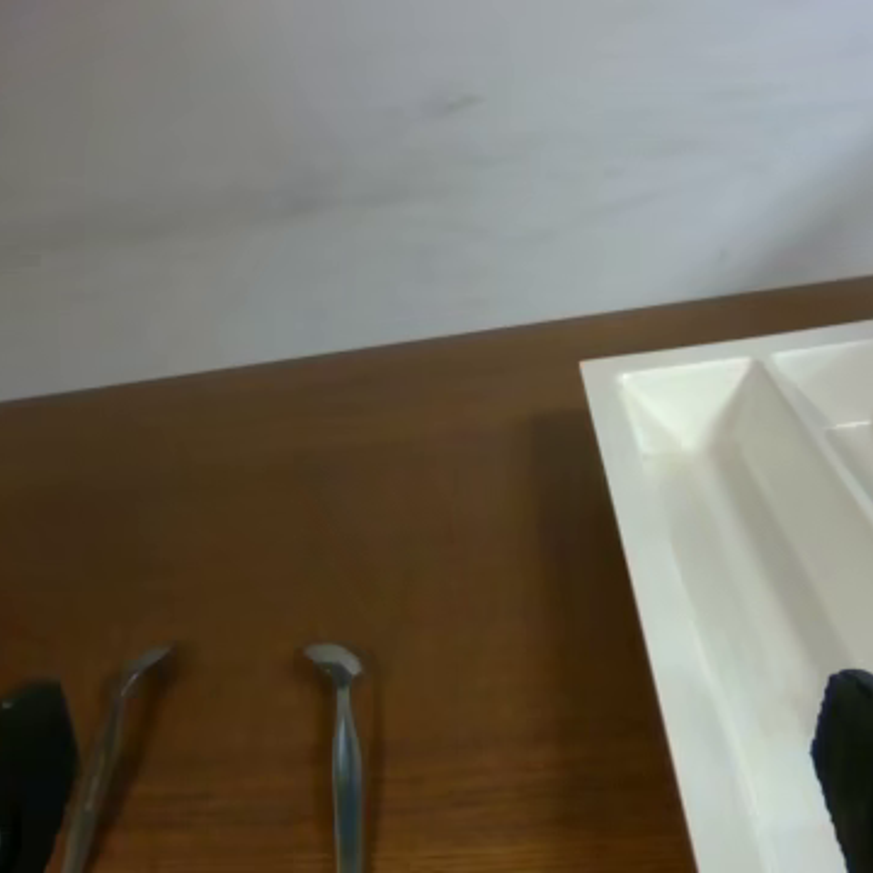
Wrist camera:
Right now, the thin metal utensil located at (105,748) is 275 mm from the gripper tips.
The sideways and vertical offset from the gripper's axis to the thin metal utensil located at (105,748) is 139 mm to the left and 178 mm down.
